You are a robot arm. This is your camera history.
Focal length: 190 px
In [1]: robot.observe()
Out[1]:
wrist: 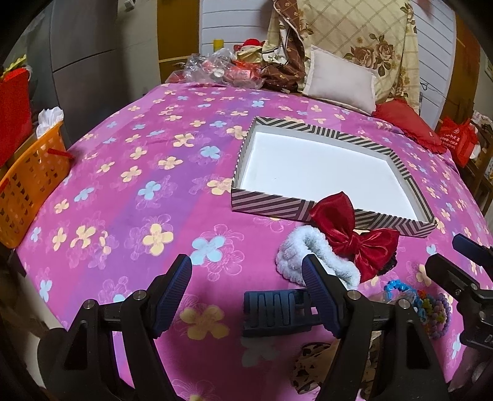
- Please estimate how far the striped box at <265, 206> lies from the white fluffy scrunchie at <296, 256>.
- 8.1 centimeters
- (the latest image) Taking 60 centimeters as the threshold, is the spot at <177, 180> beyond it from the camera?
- no
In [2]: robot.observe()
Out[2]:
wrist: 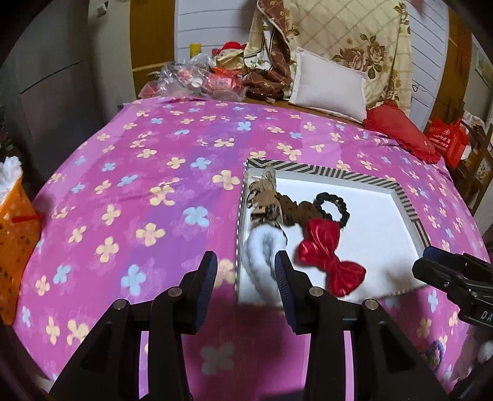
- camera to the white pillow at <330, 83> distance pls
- 70.1 centimeters
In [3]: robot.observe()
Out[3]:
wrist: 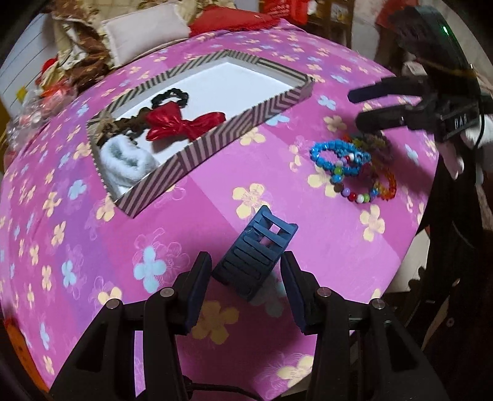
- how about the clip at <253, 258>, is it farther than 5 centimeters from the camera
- yes
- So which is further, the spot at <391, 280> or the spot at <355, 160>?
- the spot at <355, 160>
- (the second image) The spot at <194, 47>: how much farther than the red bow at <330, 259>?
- 53.5 centimeters
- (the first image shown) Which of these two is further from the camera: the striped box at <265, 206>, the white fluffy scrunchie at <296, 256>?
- the striped box
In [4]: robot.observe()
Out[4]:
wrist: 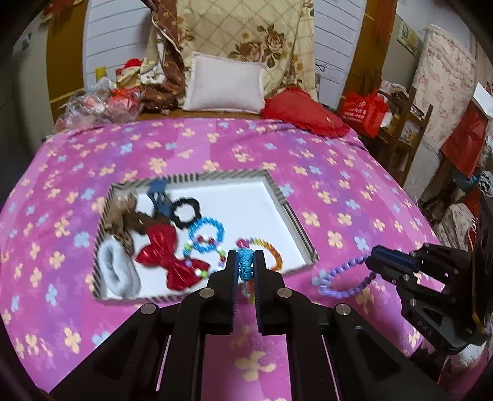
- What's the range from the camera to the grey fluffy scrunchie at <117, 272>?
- 19.1 centimeters
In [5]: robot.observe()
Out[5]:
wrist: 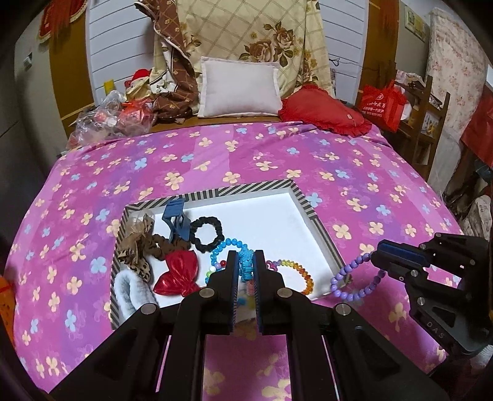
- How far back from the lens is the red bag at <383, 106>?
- 83.6 centimeters
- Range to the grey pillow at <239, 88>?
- 76.4 centimeters
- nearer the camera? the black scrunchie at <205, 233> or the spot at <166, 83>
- the black scrunchie at <205, 233>
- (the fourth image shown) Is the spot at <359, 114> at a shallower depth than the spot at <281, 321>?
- no
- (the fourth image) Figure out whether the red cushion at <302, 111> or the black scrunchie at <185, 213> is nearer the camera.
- the black scrunchie
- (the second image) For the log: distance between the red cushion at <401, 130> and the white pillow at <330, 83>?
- 39.5 centimeters
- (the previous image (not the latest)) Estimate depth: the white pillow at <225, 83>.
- 78.1 centimeters
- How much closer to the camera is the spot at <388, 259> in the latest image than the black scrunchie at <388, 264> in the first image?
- 4.7 centimeters
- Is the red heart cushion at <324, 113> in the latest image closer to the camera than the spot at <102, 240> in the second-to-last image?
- no
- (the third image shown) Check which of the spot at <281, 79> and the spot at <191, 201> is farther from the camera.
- the spot at <281, 79>
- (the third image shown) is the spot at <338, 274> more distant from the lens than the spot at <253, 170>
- no
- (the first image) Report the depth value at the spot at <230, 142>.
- 34.4 centimeters
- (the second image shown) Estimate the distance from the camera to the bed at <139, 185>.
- 29.8 centimeters
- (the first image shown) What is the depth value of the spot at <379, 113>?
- 67.0 centimeters
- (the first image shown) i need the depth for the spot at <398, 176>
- 30.4 centimeters
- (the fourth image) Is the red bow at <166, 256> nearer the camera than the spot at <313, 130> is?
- yes
